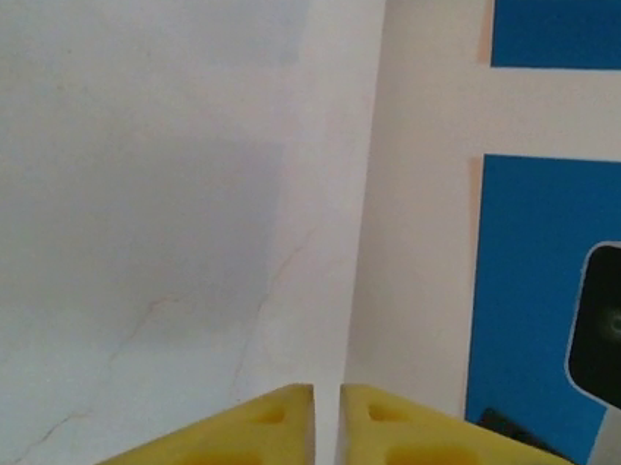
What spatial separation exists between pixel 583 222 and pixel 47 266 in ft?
2.00

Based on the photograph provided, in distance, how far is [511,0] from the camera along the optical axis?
2.278 feet

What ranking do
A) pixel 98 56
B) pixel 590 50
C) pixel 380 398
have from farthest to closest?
pixel 590 50, pixel 98 56, pixel 380 398

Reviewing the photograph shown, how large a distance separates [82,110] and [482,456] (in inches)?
5.70

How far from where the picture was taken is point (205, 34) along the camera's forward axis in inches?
9.29

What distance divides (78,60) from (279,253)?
0.21 meters

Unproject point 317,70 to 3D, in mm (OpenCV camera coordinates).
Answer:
(5, -115, 403)

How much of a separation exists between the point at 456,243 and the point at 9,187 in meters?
0.58

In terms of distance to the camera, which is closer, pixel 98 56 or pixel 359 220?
pixel 98 56

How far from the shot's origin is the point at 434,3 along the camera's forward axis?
717 millimetres

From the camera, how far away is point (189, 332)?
0.25 m

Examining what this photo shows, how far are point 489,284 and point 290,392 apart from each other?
0.60 metres

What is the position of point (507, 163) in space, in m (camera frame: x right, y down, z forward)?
(0.231, -0.082, 0.666)

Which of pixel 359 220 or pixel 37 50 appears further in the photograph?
pixel 359 220

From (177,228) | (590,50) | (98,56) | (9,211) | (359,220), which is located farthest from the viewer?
(590,50)

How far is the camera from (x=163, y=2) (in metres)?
0.20

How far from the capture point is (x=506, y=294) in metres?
0.65

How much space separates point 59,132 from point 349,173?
1.297 feet

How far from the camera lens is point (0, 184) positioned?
141mm

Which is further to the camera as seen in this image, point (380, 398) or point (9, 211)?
point (9, 211)

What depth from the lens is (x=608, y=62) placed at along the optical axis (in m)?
0.66

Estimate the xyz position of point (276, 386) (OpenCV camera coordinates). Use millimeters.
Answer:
(-22, 99, 378)

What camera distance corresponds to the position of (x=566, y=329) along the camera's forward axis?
0.62 meters
